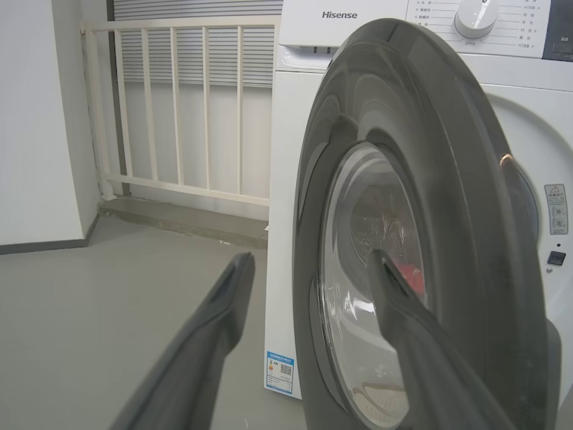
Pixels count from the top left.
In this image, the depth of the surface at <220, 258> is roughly 4.6 feet.
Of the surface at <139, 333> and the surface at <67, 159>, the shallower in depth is the surface at <139, 333>.
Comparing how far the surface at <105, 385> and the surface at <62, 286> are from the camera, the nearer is the surface at <105, 385>.
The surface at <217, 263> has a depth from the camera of 4.5 feet.
